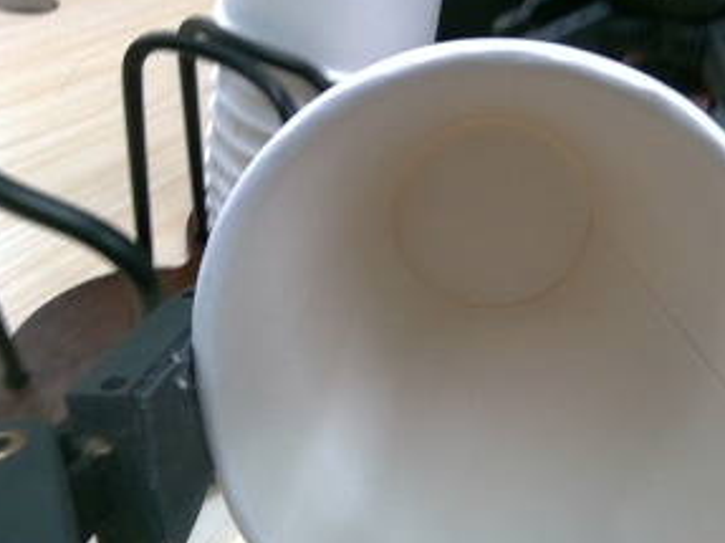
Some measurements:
depth to pixel (392, 402) - 4.4 in.
depth at pixel (620, 526) - 3.3 in.
less depth (pixel (678, 236) vs pixel (152, 218)) - Pixel (678, 236).
measured distance pixel (620, 526) to pixel (678, 236) - 1.8 in.
Euclidean distance pixel (392, 402) to pixel (221, 87) - 6.2 in.
pixel (221, 87) camera depth - 8.6 in.
sensor-to-pixel (39, 170) distance - 12.3 in.
